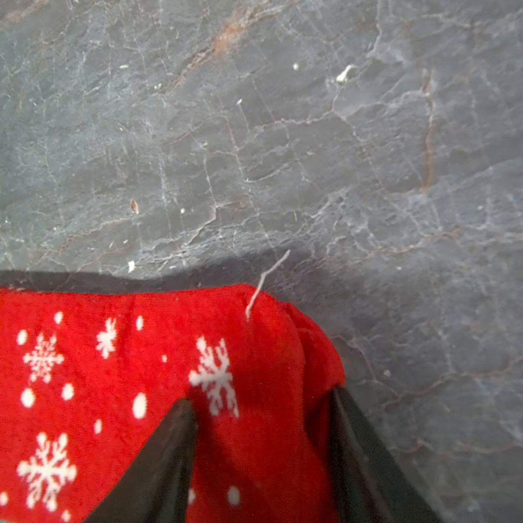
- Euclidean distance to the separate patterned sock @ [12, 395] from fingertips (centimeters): 10.2
